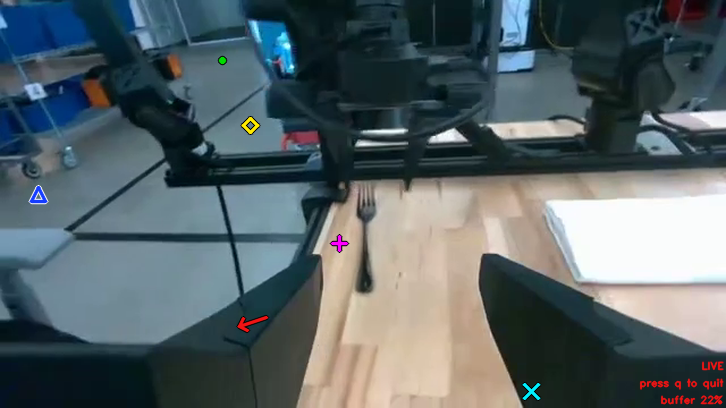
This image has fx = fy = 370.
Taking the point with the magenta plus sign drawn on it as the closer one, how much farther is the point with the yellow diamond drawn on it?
Roughly 2.833 m.

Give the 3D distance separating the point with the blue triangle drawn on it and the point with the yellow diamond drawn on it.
The distance is about 1.573 m.

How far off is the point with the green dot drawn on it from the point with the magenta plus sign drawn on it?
Approximately 5.749 m.

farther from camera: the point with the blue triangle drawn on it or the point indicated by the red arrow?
The point with the blue triangle drawn on it is more distant.

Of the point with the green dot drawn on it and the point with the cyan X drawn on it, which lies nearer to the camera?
The nearer one is the point with the cyan X drawn on it.

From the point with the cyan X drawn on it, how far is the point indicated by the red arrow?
I get 0.063 m.

